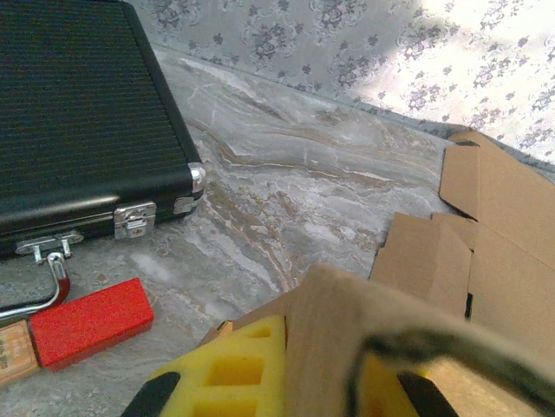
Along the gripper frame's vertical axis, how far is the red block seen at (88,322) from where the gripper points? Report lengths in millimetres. Move 72 mm down.
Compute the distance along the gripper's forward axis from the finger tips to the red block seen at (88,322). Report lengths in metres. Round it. 0.08 m ahead.
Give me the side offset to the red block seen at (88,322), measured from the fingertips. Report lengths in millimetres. About 114 mm left.
